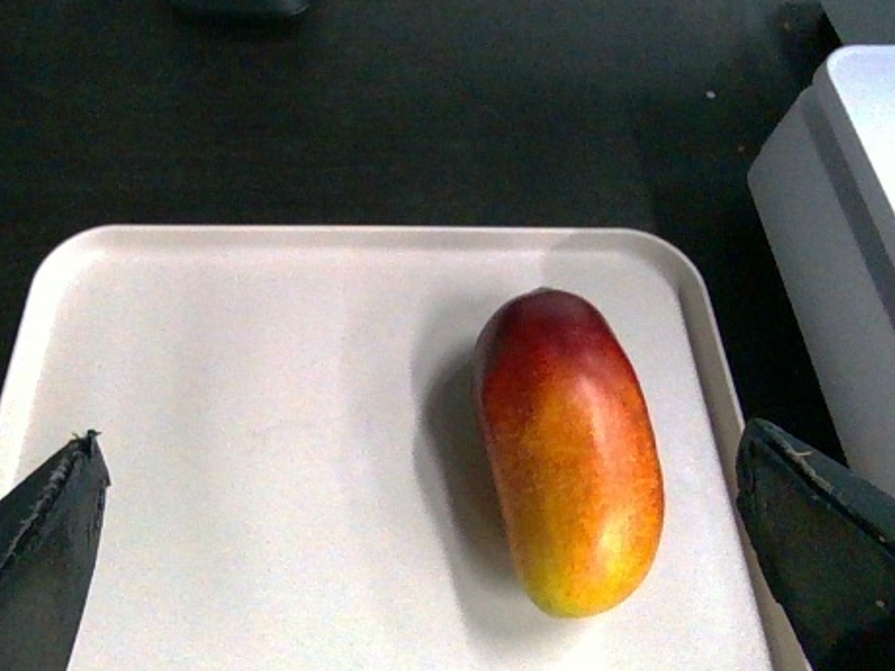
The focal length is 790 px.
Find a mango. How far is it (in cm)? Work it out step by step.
Position in the image: (569, 450)
Edge pixels: (533, 291), (610, 609)
Span in pixels = √((610 − 533)² + (609 − 291)²) = 327 px
Real span ≈ 11.4 cm
Distance = focal length × real span / span in pixels = 790 × 11.4 / 327 = 27.5 cm
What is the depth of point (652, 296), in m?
0.35
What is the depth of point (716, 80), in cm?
43.1
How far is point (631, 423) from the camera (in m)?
0.27
